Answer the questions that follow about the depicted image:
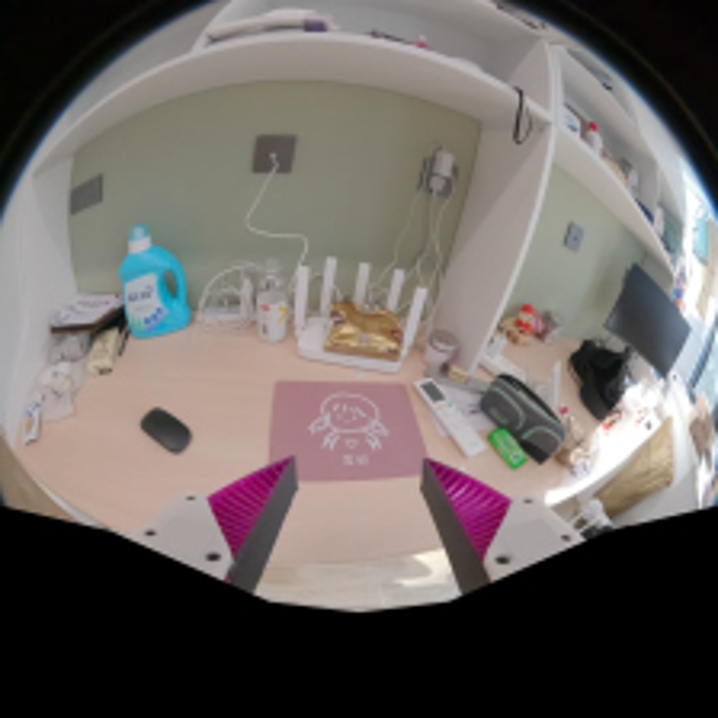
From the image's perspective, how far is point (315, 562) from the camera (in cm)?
28.8

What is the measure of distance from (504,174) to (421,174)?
0.656 feet

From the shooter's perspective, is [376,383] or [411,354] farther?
[411,354]

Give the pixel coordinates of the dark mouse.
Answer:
(165, 427)

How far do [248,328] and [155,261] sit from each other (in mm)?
289

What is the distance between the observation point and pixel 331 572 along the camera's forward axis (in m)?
0.82

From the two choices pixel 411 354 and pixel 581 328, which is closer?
pixel 411 354

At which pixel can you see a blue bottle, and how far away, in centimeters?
[149, 283], 47.7 centimeters

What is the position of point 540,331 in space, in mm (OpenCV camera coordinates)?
(643, -94, 847)

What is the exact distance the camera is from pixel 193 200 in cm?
48.7

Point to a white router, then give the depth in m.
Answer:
(354, 360), 0.580 m

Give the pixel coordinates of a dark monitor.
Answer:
[652,312]

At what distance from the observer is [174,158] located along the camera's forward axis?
1.311ft

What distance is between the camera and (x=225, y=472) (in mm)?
362

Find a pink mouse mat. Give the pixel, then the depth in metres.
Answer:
(344, 424), 0.476 metres

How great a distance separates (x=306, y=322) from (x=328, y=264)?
142 millimetres

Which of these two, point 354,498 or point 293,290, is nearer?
point 354,498

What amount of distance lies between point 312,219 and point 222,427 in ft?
1.57

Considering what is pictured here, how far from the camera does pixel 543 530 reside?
0.225 ft

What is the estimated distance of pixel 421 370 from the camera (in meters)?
0.63

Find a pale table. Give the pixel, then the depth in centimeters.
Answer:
(219, 431), 41.6 centimeters

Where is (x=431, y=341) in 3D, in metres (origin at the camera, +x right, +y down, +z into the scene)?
(0.160, -0.038, 0.615)

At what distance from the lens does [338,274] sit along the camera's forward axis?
680 mm
